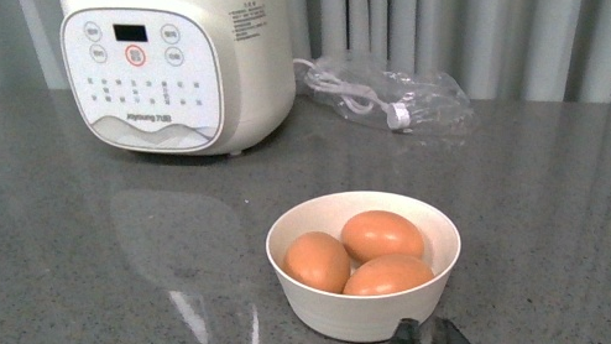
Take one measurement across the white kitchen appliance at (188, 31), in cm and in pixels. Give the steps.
Real span ≈ 20.9 cm
Edge pixels: (62, 41), (287, 25)
Apparent span = sqrt((287 - 62)^2 + (41 - 25)^2) = 226 px
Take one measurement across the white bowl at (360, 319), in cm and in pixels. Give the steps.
Real span ≈ 11.4 cm
Edge pixels: (287, 298), (450, 222)
Apparent span = sqrt((450 - 287)^2 + (298 - 222)^2) = 180 px
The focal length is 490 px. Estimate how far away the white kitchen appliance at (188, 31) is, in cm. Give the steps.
Distance = focal length * real span / apparent span = 490 * 20.9 / 226 = 45.3 cm
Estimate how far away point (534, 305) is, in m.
0.318
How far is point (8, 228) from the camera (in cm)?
39.5
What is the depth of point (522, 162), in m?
0.516
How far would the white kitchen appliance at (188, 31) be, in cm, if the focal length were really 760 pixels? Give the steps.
Distance = focal length * real span / apparent span = 760 * 20.9 / 226 = 70.3 cm
